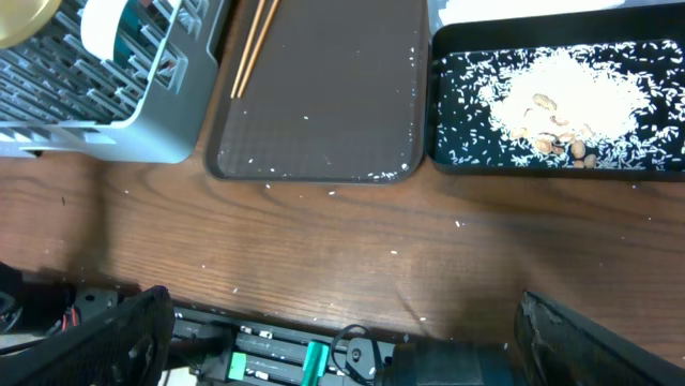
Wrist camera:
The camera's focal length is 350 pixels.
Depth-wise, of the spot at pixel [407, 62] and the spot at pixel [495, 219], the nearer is the spot at pixel [495, 219].
